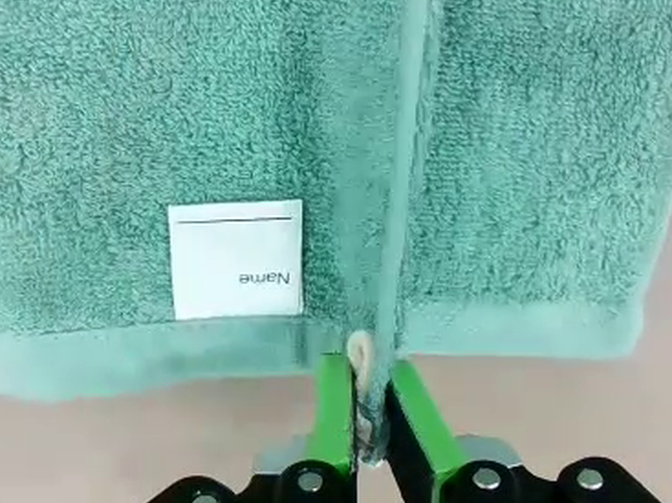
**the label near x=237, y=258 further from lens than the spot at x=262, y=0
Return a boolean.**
true

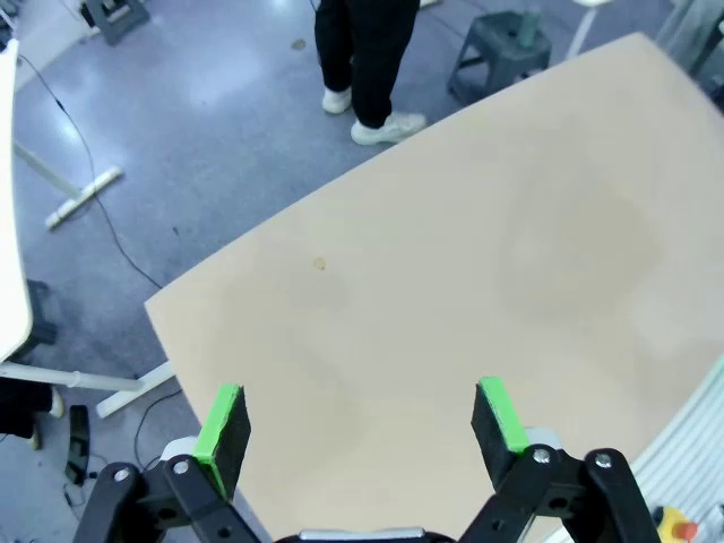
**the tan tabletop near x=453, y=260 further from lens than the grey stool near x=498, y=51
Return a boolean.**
false

